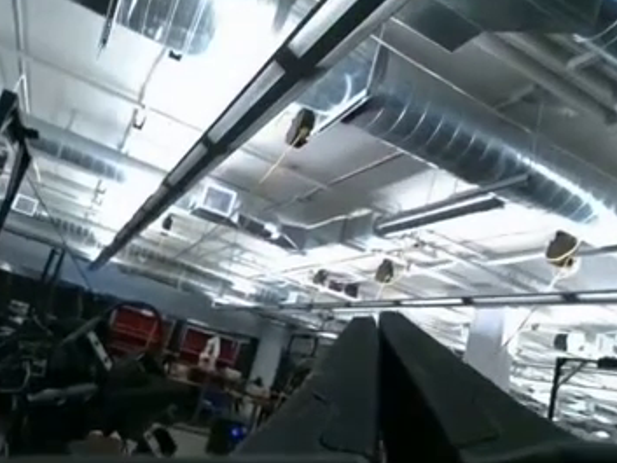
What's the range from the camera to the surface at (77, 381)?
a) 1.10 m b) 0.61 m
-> b
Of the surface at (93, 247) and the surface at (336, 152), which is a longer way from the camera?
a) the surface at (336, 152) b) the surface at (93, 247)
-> b
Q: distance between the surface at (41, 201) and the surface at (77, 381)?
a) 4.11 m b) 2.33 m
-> a
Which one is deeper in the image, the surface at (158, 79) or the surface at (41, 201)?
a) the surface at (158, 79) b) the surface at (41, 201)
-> b
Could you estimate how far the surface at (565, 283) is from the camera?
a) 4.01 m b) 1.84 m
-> a
